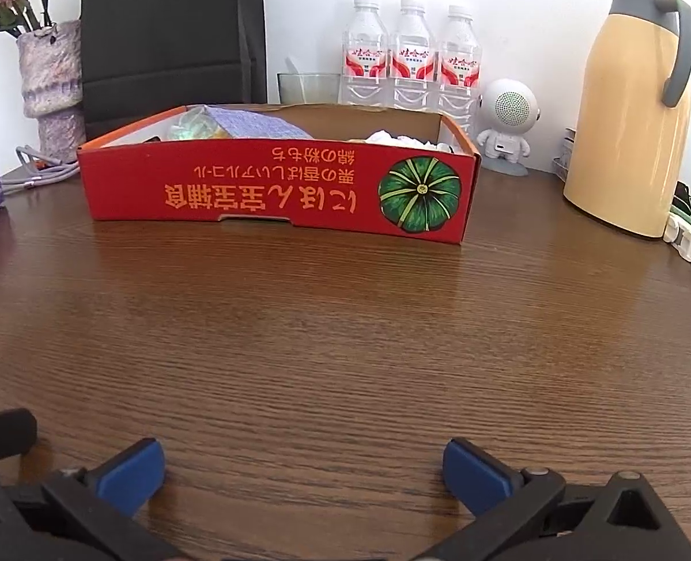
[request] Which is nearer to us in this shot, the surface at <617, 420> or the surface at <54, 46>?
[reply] The surface at <617, 420>.
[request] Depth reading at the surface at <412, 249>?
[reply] 30.6 cm.
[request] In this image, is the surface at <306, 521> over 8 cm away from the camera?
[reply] Yes.
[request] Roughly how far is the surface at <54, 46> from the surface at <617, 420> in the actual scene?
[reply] 75.3 cm.
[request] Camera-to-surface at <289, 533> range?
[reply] 12.1 cm.
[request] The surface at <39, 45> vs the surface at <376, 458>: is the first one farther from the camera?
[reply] Yes.
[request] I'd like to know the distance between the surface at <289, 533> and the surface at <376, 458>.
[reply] 4.5 cm.
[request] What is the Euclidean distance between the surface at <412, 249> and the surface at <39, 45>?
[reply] 61.0 cm.
